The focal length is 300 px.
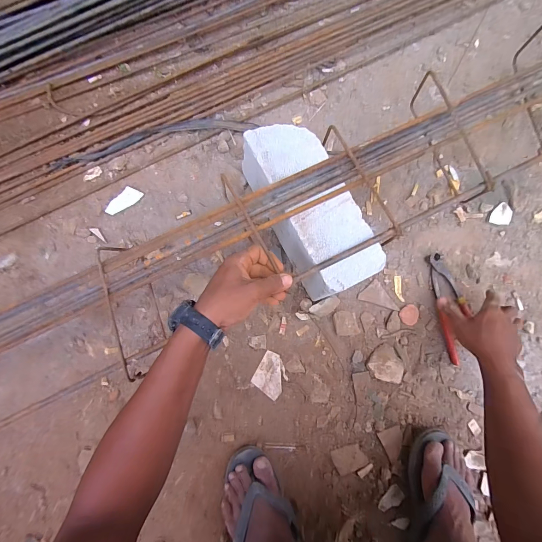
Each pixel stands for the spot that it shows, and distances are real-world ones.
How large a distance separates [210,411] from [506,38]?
1059mm

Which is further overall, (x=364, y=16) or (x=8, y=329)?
(x=364, y=16)

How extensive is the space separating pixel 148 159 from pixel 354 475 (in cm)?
76.4

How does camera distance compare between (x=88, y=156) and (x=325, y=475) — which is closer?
(x=325, y=475)

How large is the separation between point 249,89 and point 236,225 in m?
0.440

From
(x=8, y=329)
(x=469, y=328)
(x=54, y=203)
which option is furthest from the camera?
(x=54, y=203)

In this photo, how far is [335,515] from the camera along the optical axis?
0.537 metres

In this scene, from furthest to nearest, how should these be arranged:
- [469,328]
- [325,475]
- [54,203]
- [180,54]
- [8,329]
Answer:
[180,54] → [54,203] → [325,475] → [469,328] → [8,329]

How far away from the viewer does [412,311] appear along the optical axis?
61.0cm

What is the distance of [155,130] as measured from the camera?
67.2 cm

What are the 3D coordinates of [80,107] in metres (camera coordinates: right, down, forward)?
(-0.434, -0.369, 0.676)

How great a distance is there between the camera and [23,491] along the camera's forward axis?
528 millimetres

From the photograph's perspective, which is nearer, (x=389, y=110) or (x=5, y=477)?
(x=5, y=477)

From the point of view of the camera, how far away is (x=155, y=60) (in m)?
0.705

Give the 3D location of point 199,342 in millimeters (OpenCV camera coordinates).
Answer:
(-85, 84, 347)

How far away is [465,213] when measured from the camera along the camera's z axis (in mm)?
654

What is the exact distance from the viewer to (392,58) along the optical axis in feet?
2.357

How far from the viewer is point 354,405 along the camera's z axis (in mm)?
578

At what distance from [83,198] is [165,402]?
1.708 feet

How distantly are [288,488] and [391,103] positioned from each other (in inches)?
32.80

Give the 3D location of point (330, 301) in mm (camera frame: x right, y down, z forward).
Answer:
(117, 61, 599)

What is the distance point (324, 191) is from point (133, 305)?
435mm

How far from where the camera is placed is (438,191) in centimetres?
66.7
